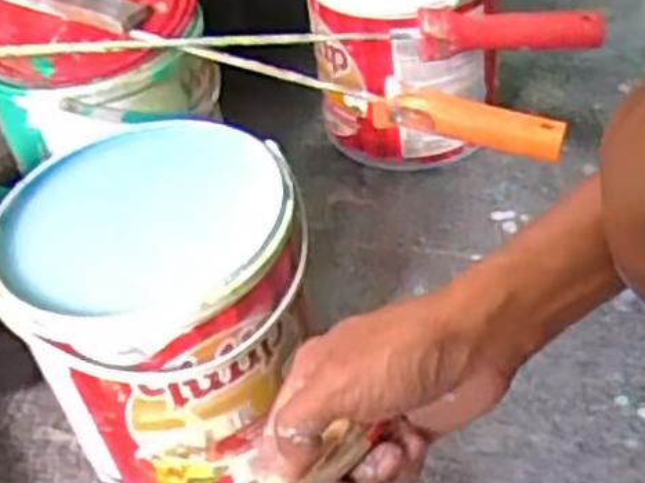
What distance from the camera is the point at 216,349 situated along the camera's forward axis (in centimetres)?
53.9

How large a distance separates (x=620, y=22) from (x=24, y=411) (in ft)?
2.434

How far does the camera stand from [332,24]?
2.526 ft

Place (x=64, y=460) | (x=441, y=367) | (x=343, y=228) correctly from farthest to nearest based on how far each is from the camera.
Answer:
(x=343, y=228), (x=64, y=460), (x=441, y=367)

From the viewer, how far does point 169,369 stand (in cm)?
52.7

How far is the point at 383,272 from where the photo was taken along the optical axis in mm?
755

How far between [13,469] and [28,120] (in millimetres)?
254

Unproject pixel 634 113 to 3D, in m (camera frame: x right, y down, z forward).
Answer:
(0.102, -0.042, 0.282)

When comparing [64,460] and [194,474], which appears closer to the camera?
[194,474]

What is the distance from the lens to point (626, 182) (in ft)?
0.904

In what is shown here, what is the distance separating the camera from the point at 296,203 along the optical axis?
0.557 metres

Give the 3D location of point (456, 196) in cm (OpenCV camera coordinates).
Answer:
(12.5, -4.2, 81.8)

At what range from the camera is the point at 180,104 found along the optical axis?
0.712 m

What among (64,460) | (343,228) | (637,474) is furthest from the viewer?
(343,228)

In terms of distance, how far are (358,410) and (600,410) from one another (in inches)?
12.79

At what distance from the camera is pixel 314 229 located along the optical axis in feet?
2.594

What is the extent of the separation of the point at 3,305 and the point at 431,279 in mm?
354

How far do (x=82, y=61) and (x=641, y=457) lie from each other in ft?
1.633

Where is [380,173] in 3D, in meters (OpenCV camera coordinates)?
(0.056, -0.066, 0.851)

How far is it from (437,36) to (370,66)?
0.446ft

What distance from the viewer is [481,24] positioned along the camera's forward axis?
2.126ft

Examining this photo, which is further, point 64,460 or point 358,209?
point 358,209
